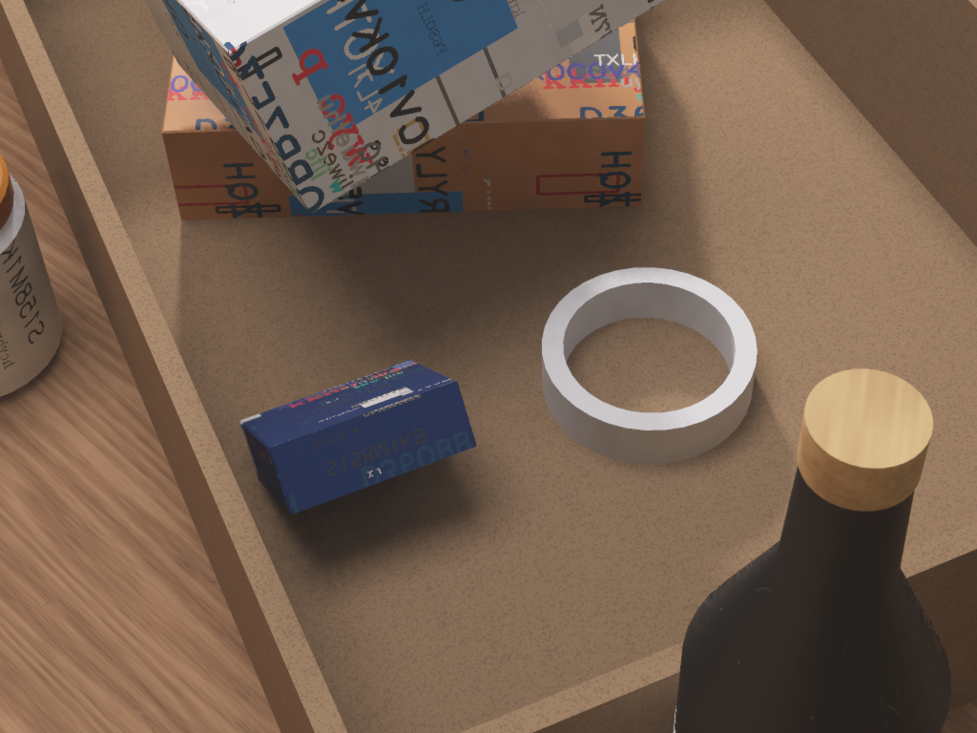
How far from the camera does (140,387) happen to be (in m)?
0.81

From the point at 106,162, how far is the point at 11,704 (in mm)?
309

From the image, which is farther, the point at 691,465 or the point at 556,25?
the point at 691,465

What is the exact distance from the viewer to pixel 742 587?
49.8 centimetres

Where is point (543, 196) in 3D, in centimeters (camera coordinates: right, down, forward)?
(2.7, -8.3, 89.0)

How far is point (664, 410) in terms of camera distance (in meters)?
0.81

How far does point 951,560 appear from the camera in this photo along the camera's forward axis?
24.48 inches

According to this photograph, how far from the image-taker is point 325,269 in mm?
876

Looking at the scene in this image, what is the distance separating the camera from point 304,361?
83.9 centimetres

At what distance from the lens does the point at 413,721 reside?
0.72 metres

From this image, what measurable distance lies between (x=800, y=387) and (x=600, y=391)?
8.9cm

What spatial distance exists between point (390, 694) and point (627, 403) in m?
0.18

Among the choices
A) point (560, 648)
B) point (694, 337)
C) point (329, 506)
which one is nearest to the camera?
point (560, 648)

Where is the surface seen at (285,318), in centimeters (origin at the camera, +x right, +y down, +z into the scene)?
(-9.5, -2.3, 85.7)

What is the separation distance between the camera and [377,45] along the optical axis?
70.9cm

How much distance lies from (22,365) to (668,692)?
363mm

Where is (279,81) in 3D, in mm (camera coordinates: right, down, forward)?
(-80, -109, 698)

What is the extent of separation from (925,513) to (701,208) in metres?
0.20

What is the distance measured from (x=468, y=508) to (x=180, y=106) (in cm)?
24.3

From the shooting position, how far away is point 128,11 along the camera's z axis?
1005 mm

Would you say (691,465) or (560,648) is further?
(691,465)

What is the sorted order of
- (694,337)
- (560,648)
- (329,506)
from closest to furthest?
(560,648), (329,506), (694,337)

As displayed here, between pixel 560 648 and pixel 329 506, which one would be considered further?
pixel 329 506
